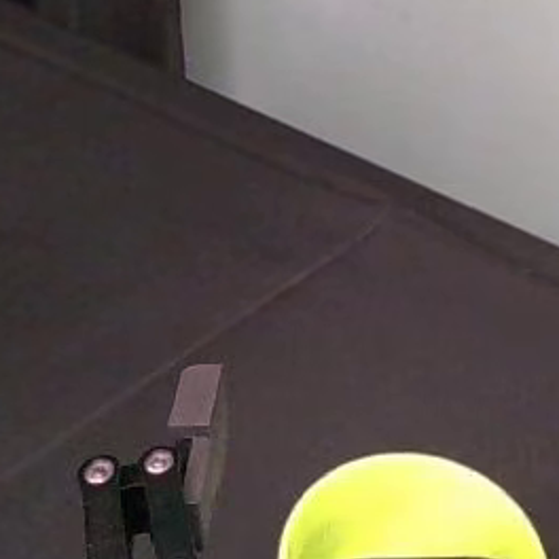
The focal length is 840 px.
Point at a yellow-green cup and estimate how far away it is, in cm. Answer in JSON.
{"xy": [411, 511], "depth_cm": 24.6}
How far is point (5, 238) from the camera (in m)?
0.46
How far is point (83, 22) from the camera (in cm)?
92.0
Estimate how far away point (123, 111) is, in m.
0.60
